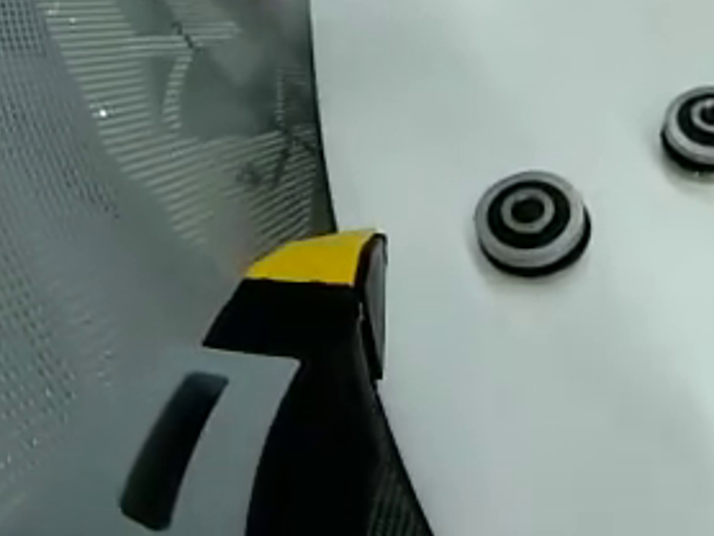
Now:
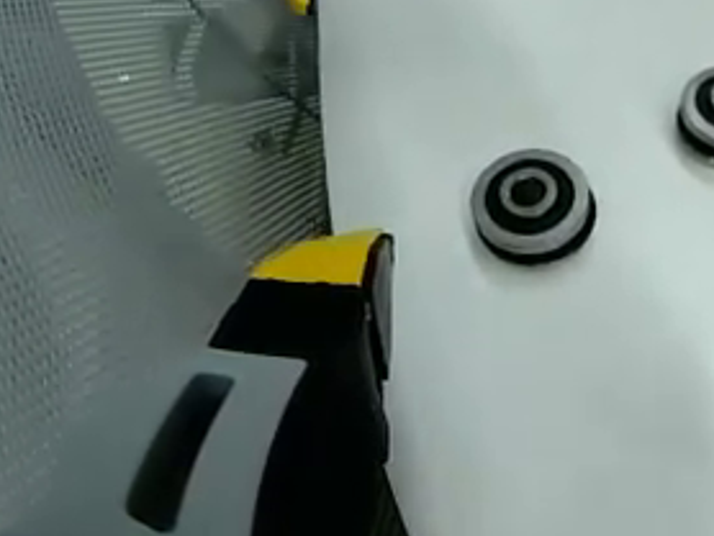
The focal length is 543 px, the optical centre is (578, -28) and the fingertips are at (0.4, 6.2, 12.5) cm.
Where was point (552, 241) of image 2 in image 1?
[550, 255]
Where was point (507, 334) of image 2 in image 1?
[509, 345]
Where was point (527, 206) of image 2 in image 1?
[527, 223]
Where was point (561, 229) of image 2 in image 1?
[558, 244]
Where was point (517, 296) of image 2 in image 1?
[519, 307]
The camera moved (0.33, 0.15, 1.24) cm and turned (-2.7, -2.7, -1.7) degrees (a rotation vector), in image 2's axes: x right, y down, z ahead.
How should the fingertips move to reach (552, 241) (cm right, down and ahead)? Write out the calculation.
Same point in image 1: (550, 255)
Lens distortion: too large to triangulate
Depth by eye ~ 16.0 cm
Right of the camera ~ -0.9 cm
Down from the camera ~ 8.7 cm
From the fingertips = (right, down, depth) - fingertips = (-0.9, 8.7, 16.0) - (0.4, 6.2, 12.5) = (-1.3, 2.5, 3.5) cm
Between the fingers? no
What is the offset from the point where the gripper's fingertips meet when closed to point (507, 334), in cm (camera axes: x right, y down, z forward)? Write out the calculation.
Same point in image 1: (509, 345)
Lens distortion: too large to triangulate
Depth by eye ~ 14.8 cm
Right of the camera ~ -2.3 cm
Down from the camera ~ 11.8 cm
From the fingertips = (right, down, depth) - fingertips = (-2.3, 11.8, 14.8) - (0.4, 6.2, 12.5) = (-2.7, 5.6, 2.3) cm
Between the fingers? no
